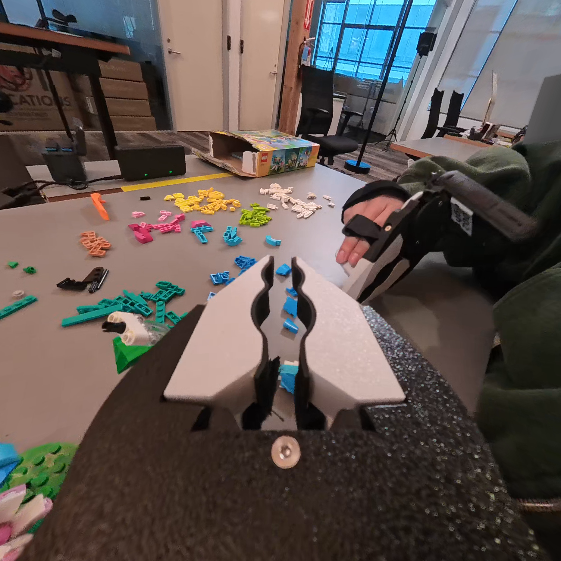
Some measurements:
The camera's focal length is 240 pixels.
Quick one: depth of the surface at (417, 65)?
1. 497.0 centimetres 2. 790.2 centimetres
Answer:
1
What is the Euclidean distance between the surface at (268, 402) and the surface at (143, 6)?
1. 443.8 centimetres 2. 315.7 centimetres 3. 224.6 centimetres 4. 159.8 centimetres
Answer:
1
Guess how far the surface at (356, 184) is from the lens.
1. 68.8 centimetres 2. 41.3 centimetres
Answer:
1
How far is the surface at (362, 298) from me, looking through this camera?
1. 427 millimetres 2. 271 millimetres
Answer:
2
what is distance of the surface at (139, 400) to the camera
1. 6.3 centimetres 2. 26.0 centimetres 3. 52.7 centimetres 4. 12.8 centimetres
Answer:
1
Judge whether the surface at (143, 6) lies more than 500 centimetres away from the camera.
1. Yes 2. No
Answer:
2
